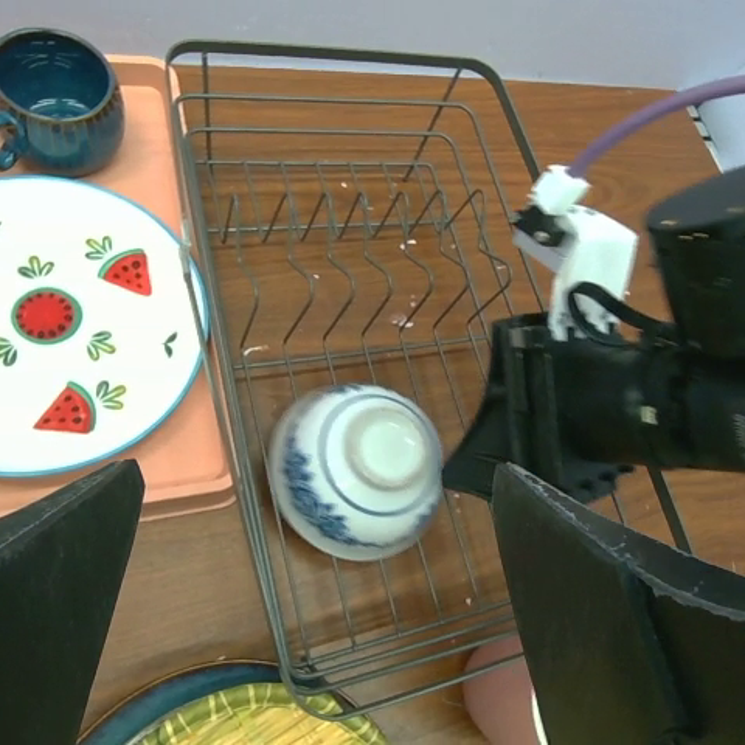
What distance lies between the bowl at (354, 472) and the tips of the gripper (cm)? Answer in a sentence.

The separation between the fingertips and the bowl at (354, 472) measures 21.1 cm.

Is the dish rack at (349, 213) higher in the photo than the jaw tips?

Yes.

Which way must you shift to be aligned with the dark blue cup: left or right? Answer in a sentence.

The lateral correction needed for the dark blue cup is to the left.

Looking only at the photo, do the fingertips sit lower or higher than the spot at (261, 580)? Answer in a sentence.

The fingertips are higher in the photo.

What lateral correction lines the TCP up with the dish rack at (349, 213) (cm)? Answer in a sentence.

I need to move sideways to line up with the dish rack, and the move is 1.2 cm to the right.

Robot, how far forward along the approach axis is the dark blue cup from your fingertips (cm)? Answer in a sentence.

The fingertips would draw level with the dark blue cup after a forward move of 35.3 cm.

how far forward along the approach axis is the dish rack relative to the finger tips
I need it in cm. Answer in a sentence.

To be level with the dish rack, the gripper must still advance 36.3 cm.

